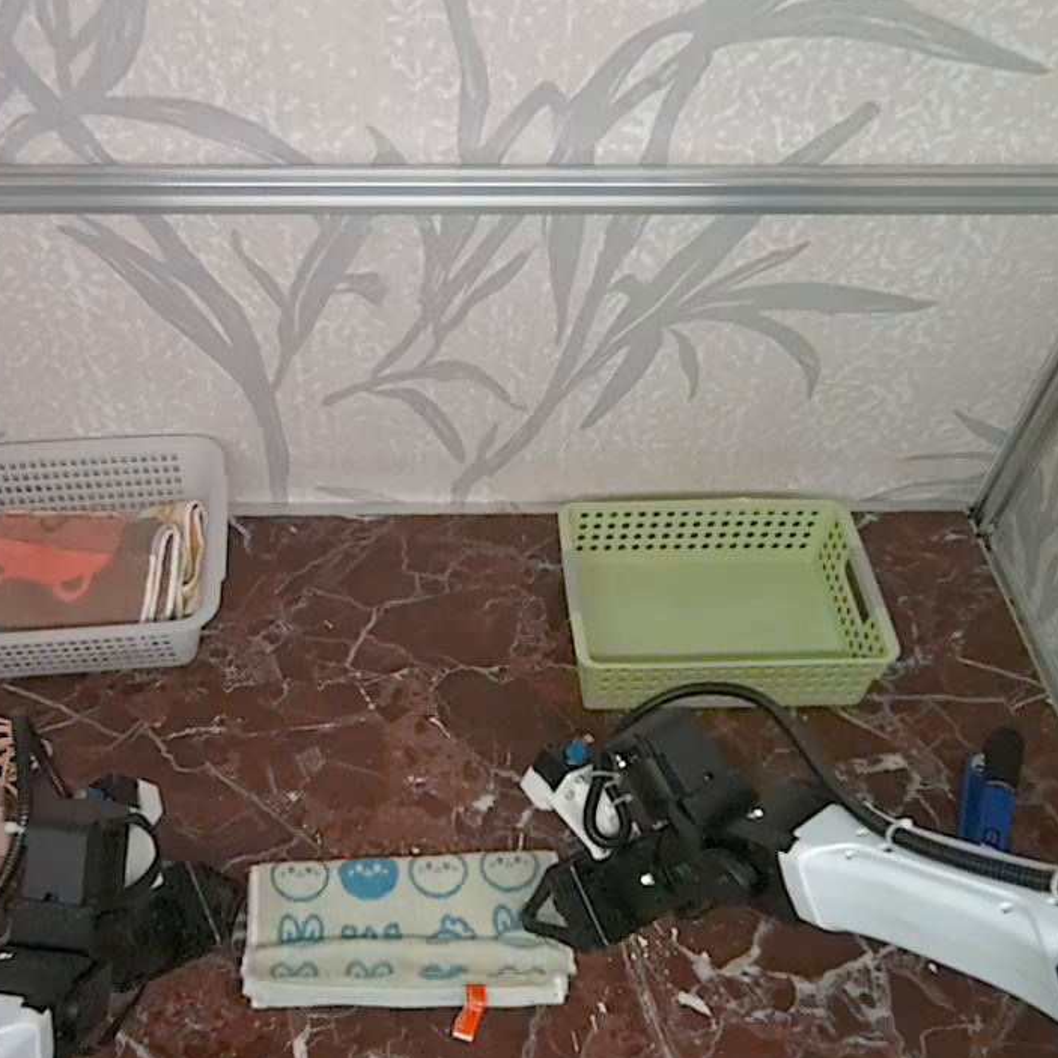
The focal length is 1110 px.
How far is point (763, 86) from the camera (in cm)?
93.2
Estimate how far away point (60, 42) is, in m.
0.90
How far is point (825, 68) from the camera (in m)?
0.92
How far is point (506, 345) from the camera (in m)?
1.13
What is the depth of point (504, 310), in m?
1.10
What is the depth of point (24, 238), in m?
1.03
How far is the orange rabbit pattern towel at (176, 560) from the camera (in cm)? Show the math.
Opposite edges: (171, 619), (182, 502)
True size ≈ 12.3 cm
Size in pixels = √((182 − 171)² + (619 − 502)²) = 118 px
Distance from the camera = focal length × true size / size in pixels = 1110 × 12.3 / 118 = 115.7 cm
